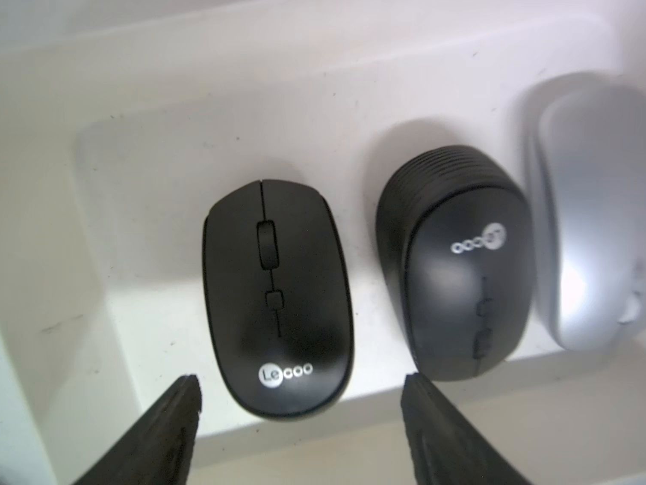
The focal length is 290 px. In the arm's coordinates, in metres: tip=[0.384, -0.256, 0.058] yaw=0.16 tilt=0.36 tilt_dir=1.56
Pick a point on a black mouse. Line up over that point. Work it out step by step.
Black mouse: at (276, 300)
Going straight down, the gripper lands at: (302, 356)
Gap right in the picture: about -0.010 m
Gap up in the picture: about 0.021 m
Picture right, in the arm's axes = (cos(yaw), sin(yaw)) = (cos(0.16), sin(0.16)) = (0.987, 0.159)
Picture up, in the arm's axes = (-sin(yaw), cos(yaw)) = (-0.159, 0.987)
Move = gap right * picture right + gap up * picture up = -0.010 * (0.987, 0.159) + 0.021 * (-0.159, 0.987) = (-0.013, 0.019) m
New position = tip + move = (0.384, -0.256) + (-0.013, 0.019) = (0.371, -0.237) m
Length of the move = sqrt((-0.013)^2 + 0.019^2) = 0.023 m
Lined up before moving (within 0.02 m)? 0.023 >= 0.02, so no
